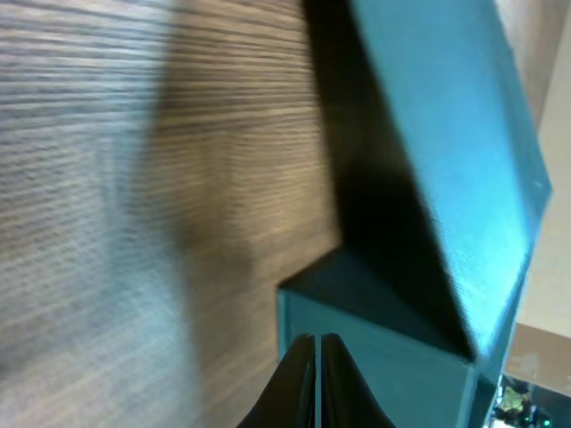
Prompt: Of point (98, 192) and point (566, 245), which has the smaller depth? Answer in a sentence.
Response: In the comparison between point (98, 192) and point (566, 245), the closer to the camera is point (98, 192).

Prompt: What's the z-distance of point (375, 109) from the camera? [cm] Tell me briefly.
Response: The camera's distance to point (375, 109) comes out to 19.1 cm.

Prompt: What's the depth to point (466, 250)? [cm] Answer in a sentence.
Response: From where the picture was taken, point (466, 250) is about 12.4 cm away.

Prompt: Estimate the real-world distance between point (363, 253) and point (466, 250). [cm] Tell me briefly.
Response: Going straight from point (363, 253) to point (466, 250) covers 6.6 cm.

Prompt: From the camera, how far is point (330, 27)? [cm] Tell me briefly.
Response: The range from the camera to point (330, 27) is 14.9 cm.

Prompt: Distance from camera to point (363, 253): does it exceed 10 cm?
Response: yes

